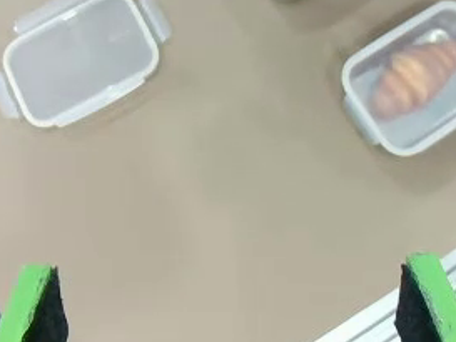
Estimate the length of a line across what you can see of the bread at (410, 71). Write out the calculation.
Actual size ≈ 7.1 cm
Endpoints: (393, 55), (435, 96)
Apparent size = sqrt((435 - 393)^2 + (96 - 55)^2) = 59 px
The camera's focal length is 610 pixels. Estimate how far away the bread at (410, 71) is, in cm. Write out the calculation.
Distance = focal length * actual size / apparent size = 610 * 7.1 / 59 = 73.4 cm
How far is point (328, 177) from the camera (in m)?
0.71
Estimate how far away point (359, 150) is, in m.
0.72
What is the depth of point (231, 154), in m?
0.72
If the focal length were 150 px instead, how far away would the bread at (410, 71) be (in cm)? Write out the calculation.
Distance = focal length * actual size / apparent size = 150 * 7.1 / 59 = 18.1 cm
